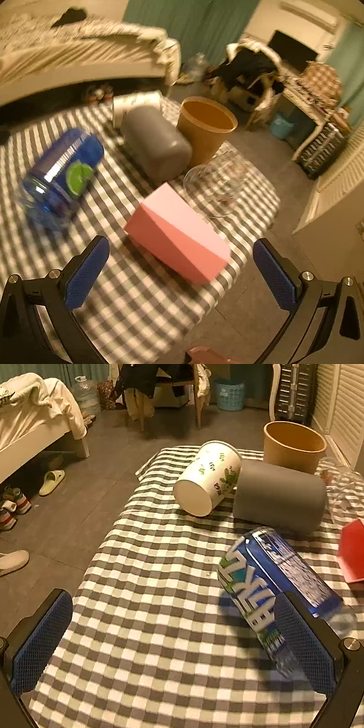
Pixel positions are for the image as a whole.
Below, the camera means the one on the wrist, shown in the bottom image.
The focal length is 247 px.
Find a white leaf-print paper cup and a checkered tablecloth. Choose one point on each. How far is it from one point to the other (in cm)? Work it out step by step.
White leaf-print paper cup: pixel (207, 482), depth: about 27.0 cm
Checkered tablecloth: pixel (165, 632), depth: about 19.6 cm
Offset in the image plane: about 14.5 cm
Depth offset = 27.0 - 19.6 = 7.4 cm
Total distance = sqrt(offset in the image plane^2 + depth offset^2) = sqrt(14.5^2 + 7.4^2) = 16.3 cm
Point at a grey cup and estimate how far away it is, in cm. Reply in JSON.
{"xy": [280, 496], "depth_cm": 24.1}
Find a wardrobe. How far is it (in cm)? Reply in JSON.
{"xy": [353, 367], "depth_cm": 97.8}
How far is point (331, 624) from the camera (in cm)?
12.3
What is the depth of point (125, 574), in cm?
24.5
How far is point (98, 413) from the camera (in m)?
2.426
